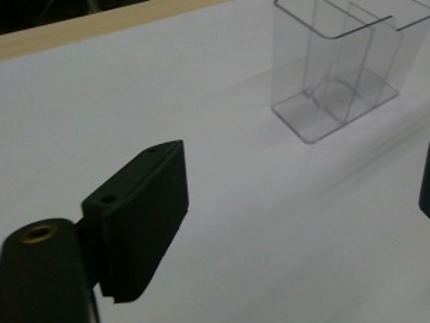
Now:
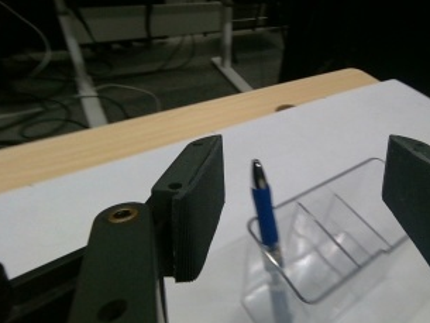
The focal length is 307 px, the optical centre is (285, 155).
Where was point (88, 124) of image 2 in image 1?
hidden
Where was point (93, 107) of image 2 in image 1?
hidden
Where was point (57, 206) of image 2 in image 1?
[103, 53]
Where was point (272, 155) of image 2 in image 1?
hidden
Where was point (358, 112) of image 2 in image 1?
out of view
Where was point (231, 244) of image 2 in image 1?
[259, 74]
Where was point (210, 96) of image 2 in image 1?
hidden
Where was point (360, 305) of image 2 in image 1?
[376, 111]
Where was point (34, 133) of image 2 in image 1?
hidden
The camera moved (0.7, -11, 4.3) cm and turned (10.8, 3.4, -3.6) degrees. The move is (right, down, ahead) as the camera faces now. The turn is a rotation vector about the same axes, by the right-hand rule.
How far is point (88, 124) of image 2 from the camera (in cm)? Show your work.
Same point in image 1: hidden, so can't triangulate
Depth by eye ≈ 135.0 cm
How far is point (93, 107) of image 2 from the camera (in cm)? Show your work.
Same point in image 1: hidden, so can't triangulate
Depth by eye ≈ 141.9 cm
